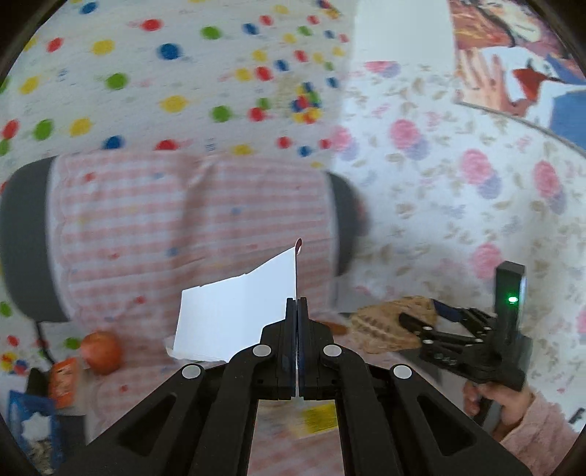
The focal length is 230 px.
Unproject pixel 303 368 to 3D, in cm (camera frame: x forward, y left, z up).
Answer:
(7.3, -0.3, -4.3)

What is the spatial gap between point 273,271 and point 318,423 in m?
0.236

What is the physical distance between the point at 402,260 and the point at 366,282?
160 mm

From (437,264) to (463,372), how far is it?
539 millimetres

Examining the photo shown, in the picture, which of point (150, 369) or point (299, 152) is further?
point (299, 152)

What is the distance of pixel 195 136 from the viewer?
1.409ft

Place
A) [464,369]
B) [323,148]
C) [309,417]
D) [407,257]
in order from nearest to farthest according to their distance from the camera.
[464,369] → [309,417] → [407,257] → [323,148]

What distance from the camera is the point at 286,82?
527 mm

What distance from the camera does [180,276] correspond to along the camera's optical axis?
0.330m

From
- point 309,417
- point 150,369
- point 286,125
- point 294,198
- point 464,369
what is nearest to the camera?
point 464,369

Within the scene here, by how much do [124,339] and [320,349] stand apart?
16.07 inches

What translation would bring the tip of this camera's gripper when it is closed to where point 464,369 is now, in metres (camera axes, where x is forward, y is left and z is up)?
(0.007, -0.153, -0.073)

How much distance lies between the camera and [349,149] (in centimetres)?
74.5

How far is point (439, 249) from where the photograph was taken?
1.912 feet

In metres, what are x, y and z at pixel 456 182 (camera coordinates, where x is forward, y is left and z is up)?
(0.515, -0.473, 0.193)

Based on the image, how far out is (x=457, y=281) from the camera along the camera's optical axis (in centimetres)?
54.6

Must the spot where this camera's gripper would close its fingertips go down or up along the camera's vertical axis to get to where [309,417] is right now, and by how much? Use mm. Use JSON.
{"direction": "down", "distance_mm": 199}

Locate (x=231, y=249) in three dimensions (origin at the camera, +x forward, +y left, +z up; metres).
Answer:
(0.384, 0.110, -0.001)

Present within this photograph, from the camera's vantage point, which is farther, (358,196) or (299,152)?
(358,196)

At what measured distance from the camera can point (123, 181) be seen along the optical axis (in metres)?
0.258

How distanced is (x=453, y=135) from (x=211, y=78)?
0.677 meters

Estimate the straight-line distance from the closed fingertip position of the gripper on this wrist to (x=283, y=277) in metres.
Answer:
0.031

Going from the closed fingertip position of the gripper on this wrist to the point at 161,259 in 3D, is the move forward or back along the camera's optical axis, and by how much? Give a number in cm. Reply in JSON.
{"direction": "forward", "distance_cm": 16.9}

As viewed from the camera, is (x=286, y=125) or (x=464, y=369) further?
(x=286, y=125)

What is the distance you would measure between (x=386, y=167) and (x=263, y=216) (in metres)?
0.483

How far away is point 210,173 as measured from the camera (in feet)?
1.153

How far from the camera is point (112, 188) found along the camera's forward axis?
0.817ft
